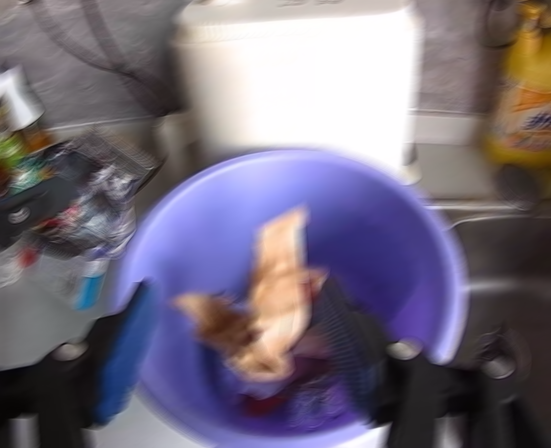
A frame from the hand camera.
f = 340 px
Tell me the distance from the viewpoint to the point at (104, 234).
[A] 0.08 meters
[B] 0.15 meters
[B] 0.15 meters
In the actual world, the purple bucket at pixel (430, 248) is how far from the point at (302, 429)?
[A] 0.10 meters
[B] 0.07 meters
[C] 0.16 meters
[C] 0.16 meters
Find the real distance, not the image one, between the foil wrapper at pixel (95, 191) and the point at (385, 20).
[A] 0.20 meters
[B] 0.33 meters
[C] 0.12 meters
[A] 0.20 meters
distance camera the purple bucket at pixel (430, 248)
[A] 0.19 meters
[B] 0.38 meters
[A] 0.19 meters
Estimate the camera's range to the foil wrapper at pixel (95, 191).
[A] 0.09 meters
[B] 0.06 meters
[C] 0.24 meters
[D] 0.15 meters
[D] 0.15 meters
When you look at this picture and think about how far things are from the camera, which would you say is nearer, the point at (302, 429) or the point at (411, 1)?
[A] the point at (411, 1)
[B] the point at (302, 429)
[B] the point at (302, 429)
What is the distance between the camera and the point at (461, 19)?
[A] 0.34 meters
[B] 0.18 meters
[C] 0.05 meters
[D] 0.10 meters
[A] 0.34 meters
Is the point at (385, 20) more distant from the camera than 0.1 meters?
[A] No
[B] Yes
[B] Yes
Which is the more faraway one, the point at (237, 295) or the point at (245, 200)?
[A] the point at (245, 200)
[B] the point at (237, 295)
[B] the point at (237, 295)
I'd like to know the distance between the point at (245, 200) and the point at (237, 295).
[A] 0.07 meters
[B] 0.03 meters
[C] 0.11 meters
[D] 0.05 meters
[C] 0.11 meters
